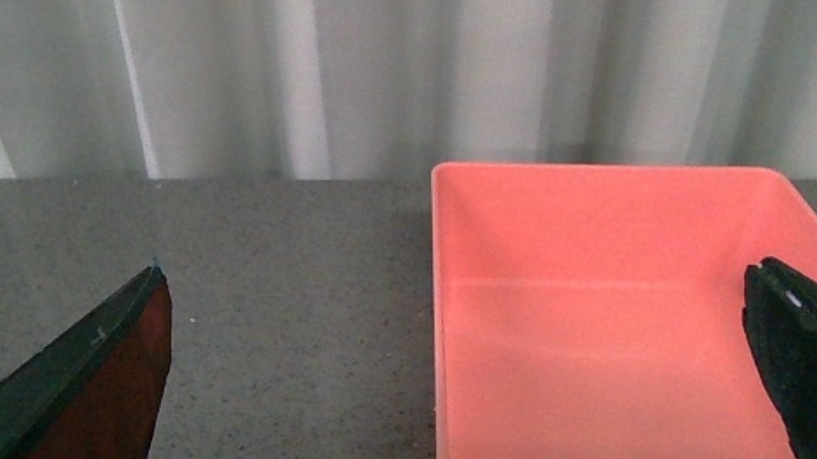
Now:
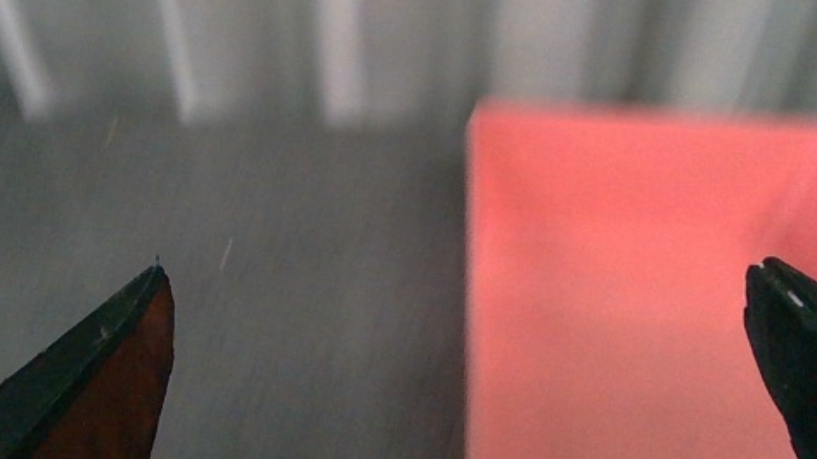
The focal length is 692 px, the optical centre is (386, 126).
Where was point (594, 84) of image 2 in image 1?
hidden
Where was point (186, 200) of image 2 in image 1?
hidden
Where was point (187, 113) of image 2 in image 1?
hidden
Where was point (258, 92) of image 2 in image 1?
hidden
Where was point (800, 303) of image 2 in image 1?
on the gripper
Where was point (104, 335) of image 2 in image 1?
on the gripper
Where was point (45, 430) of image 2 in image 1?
on the gripper
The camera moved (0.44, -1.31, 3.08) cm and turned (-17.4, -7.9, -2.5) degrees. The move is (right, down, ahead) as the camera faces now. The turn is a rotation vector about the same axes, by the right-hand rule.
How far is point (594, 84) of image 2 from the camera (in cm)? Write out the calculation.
Match in image 1: hidden, so can't triangulate
Depth ≈ 60.4 cm
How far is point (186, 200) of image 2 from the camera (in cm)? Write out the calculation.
Match in image 1: hidden, so can't triangulate
Depth ≈ 49.0 cm
